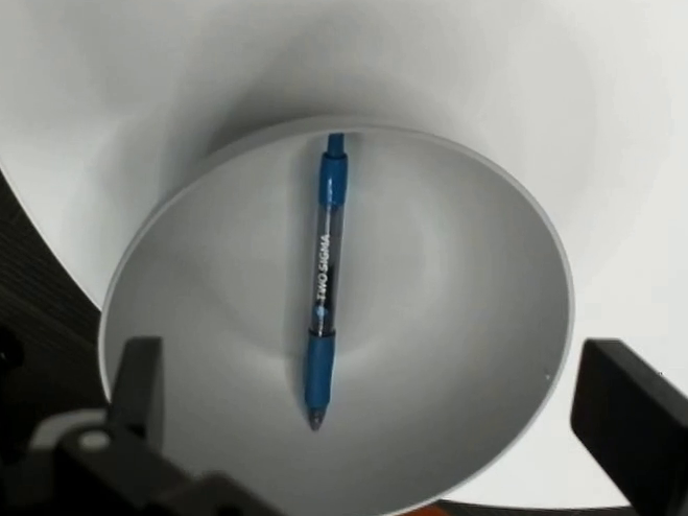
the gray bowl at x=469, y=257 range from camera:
32.9 cm
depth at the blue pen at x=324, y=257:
32.2 cm
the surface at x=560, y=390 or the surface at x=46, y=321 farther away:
The surface at x=46, y=321
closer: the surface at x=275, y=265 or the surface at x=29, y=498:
The surface at x=29, y=498
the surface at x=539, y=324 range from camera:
30.6 cm
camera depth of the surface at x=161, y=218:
24.5 cm
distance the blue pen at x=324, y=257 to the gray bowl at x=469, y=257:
6.0 cm
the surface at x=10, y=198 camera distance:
100.9 cm
